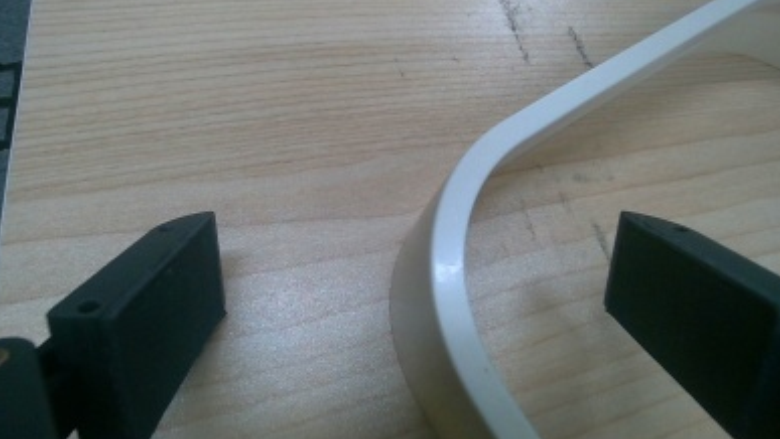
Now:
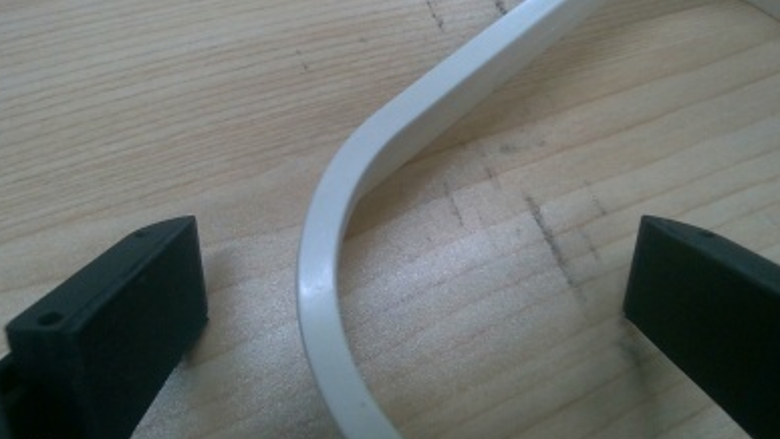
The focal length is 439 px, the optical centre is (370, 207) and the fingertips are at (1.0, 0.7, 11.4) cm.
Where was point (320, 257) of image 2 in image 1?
[453, 237]
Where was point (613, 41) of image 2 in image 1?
[679, 97]
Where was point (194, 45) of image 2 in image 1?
[301, 37]
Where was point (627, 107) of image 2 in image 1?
[689, 158]
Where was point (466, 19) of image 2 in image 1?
[549, 56]
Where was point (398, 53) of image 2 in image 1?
[486, 76]
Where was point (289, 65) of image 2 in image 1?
[387, 70]
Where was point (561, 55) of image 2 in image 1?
[632, 102]
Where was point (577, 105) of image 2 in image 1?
[644, 149]
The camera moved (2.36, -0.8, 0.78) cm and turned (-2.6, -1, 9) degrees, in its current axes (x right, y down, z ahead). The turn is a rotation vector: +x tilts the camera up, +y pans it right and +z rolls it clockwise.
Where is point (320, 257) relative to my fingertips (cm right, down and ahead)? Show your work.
Same point in image 1: (453, 237)
Lens distortion: small
Corrected for the turn = (453, 237) rotated by (2.6, 1, -9) degrees = (463, 203)
Shift in x = 463 − 320 = 143 px
Pixels from centre = 463 − 370 = 93 px
Depth = (focal length × move right − pixels from centre × move ahead) / shift = (439 × 2.36 − 93 × 0.78) / 143 = (1036.04 − 72.54) / 143 = 963.5 / 143 = 6.7 cm
Right of the camera = (x − centre x) × depth / focal length = (320 − 370) × 6.7 / 439 = -0.8 cm
Down from the camera = (y − centre y) × depth / focal length = (257 − 207) × 6.7 / 439 = 0.8 cm
Offset = (right, down, depth) − fingertips = (-0.8, 0.8, 6.7) − (1.0, 0.7, 11.4) = (-1.8, 0.1, -4.7) cm
Would the fingertips close on that exact spot? maybe
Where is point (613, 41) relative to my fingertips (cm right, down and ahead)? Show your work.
Same point in image 1: (679, 97)
Lens distortion: small
Corrected for the turn = (679, 97) rotated by (2.6, 1, -9) degrees = (672, 25)
Shift in x = 672 − 613 = 59 px
Pixels from centre = 672 − 370 = 302 px
Depth = (focal length × move right − pixels from centre × move ahead) / shift = (439 × 2.36 − 302 × 0.78) / 59 = (1036.04 − 235.56) / 59 = 800.48 / 59 = 13.6 cm
Right of the camera = (x − centre x) × depth / focal length = (613 − 370) × 13.6 / 439 = 7.5 cm
Down from the camera = (y − centre y) × depth / focal length = (41 − 207) × 13.6 / 439 = -5.1 cm
Offset = (right, down, depth) − fingertips = (7.5, -5.1, 13.6) − (1.0, 0.7, 11.4) = (6.5, -5.8, 2.2) cm
Would the fingertips close on that exact spot? no
